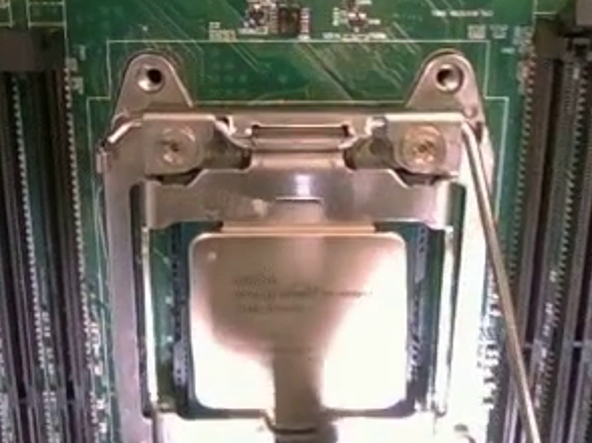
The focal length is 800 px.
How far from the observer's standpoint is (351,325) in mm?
159

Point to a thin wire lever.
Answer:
(516, 359)

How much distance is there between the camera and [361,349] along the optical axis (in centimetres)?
16.1

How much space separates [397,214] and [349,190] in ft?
0.034

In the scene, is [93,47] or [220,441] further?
[220,441]

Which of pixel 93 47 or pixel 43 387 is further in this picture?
pixel 43 387

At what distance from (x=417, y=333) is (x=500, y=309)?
18 mm

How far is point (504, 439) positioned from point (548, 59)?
8.2cm

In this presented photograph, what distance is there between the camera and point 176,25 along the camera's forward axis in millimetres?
146

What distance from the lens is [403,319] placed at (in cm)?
15.9

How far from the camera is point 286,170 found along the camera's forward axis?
0.149 meters

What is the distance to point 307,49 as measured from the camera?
0.149 m

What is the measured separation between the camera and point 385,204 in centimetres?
15.1

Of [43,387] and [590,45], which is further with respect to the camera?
[43,387]

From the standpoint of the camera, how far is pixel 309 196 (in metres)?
0.151

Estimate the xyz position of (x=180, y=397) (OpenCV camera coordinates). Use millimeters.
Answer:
(-25, 37, 168)

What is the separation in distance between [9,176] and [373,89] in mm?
72

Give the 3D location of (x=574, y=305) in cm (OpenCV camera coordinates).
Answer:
(5.7, 1.7, 16.4)
